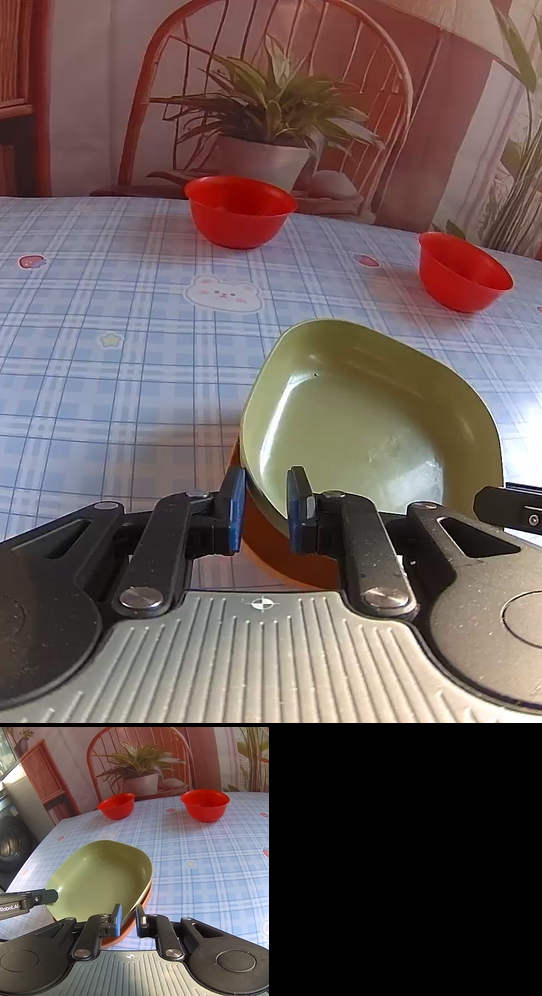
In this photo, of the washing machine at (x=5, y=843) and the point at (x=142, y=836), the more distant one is the washing machine at (x=5, y=843).
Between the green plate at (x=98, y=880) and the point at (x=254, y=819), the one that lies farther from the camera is the point at (x=254, y=819).
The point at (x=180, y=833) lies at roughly 320 millimetres from the camera.
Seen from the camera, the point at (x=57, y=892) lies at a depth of 210 millimetres.
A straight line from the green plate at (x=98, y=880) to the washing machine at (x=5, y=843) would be 1346 millimetres long.
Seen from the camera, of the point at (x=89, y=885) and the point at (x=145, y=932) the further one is the point at (x=89, y=885).
